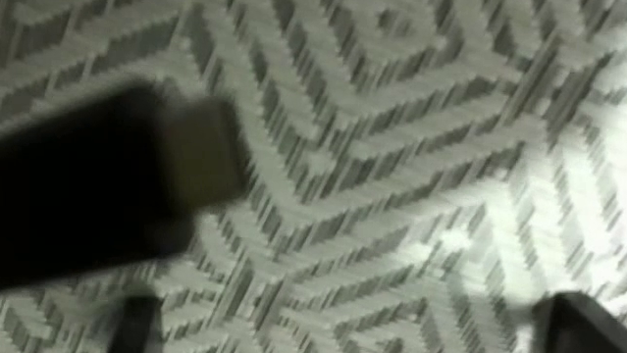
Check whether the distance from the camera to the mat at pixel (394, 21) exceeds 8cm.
yes
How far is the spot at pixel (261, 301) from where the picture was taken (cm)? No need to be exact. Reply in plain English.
The range from the camera to the spot at pixel (261, 301) is 16cm.
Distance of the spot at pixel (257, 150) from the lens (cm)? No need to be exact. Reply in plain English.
The spot at pixel (257, 150) lies at roughly 14cm from the camera.
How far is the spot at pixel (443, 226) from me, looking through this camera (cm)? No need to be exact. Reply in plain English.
The estimated depth of the spot at pixel (443, 226) from the camera is 16cm.
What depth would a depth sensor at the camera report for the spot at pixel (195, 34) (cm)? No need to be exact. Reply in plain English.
Seen from the camera, the spot at pixel (195, 34) lies at a depth of 13cm.
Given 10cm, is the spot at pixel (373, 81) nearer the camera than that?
no
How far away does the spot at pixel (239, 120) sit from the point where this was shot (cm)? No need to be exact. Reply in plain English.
In this image, the depth of the spot at pixel (239, 120) is roughly 14cm.
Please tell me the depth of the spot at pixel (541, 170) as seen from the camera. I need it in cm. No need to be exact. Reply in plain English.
From where the picture was taken, the spot at pixel (541, 170) is about 15cm away.
